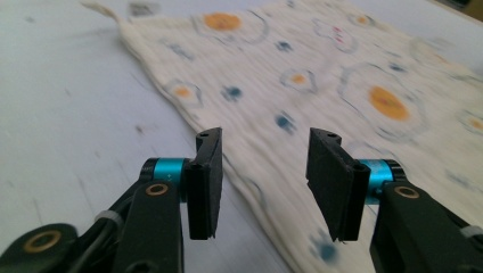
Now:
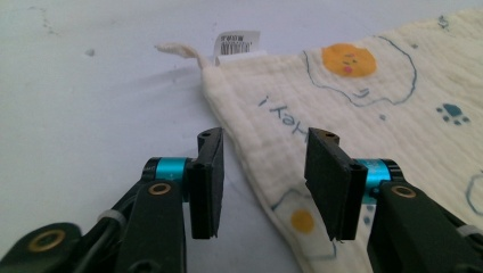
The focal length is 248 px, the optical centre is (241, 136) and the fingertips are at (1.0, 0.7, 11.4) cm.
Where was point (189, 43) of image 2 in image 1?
[107, 6]
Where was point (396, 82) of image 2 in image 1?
[255, 34]
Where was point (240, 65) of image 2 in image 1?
[147, 23]
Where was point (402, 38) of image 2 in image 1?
[262, 11]
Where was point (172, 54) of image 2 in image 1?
[94, 10]
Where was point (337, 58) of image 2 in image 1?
[215, 20]
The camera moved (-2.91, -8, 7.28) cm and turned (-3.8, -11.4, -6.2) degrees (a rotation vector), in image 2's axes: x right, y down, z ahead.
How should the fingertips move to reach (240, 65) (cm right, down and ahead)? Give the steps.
Same point in image 1: (147, 23)
Lens distortion: small
With the camera's turn undone = (147, 23) rotated by (3.8, 11.4, 6.2) degrees = (211, 2)
Disparity in y = 2 - 65 = -63 px
Pixels from centre = 2 - 136 = -134 px
Depth = (focal length · move down - pixels from centre · move ahead) / disparity = (248 · (-8) - (-134) · 7.28) / (-63) = (-1984 - (-975.52)) / (-63) = -1008.48 / (-63) = 16.0 cm
Right of the camera = (x - centre x) · depth / focal length = (240 - 241) · 16.0 / 248 = -0.1 cm
Down from the camera = (y - centre y) · depth / focal length = (65 - 136) · 16.0 / 248 = -4.6 cm
Offset = (right, down, depth) - fingertips = (-0.1, -4.6, 16.0) - (1.0, 0.7, 11.4) = (-1.1, -5.3, 4.6) cm
Would the fingertips close on that exact spot? no
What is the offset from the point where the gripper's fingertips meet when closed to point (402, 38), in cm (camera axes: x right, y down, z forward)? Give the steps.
Same point in image 1: (262, 11)
Lens distortion: small
With the camera's turn undone = (262, 11) rotated by (3.8, 11.4, 6.2) degrees = (331, -10)
Disparity in x = 331 - 402 = -71 px
Pixels from centre = 331 - 241 = 90 px
Depth = (focal length · move right - pixels from centre · move ahead) / disparity = (248 · (-2.91) - 90 · 7.28) / (-71) = (-721.68 - 655.2) / (-71) = -1376.88 / (-71) = 19.4 cm
Right of the camera ≈ 12.7 cm
Down from the camera ≈ -7.8 cm
Offset = (right, down, depth) - fingertips = (12.7, -7.8, 19.4) - (1.0, 0.7, 11.4) = (11.7, -8.5, 8.0) cm
Would the fingertips close on that exact spot? no
